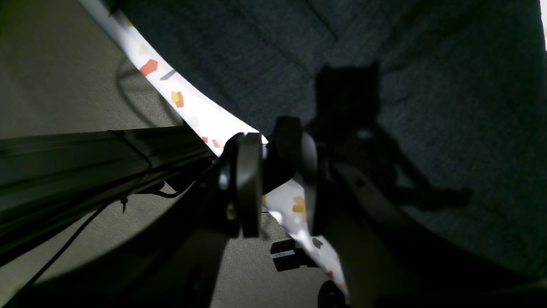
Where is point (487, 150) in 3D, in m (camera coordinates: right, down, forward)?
(0.149, -0.003, 0.166)

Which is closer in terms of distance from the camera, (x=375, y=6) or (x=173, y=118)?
(x=375, y=6)

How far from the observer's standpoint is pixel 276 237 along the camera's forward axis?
959mm

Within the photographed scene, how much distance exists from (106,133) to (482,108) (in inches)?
13.27

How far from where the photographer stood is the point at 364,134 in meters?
0.17

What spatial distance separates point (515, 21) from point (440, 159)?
3.96 inches

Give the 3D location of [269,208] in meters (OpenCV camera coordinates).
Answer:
(-0.003, 0.041, 0.185)

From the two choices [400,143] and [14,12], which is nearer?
[400,143]

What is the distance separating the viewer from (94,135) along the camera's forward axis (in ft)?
0.83

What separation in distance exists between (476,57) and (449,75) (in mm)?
21

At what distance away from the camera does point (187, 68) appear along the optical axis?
0.580 feet

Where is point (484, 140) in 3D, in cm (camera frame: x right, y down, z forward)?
(14.6, -0.9, 16.6)

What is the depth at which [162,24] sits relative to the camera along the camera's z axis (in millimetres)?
176

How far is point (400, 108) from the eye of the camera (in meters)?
0.17

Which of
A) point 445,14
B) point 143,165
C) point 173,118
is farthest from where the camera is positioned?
point 173,118

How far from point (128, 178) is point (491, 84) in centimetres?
32.1

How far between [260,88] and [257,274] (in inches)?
38.37

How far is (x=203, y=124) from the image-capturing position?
18.3 centimetres

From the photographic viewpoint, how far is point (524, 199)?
0.547 ft

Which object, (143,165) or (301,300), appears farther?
(301,300)

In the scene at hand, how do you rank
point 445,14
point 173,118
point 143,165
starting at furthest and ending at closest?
point 173,118, point 143,165, point 445,14

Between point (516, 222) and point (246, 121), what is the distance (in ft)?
0.67

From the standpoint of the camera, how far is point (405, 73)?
0.17 meters
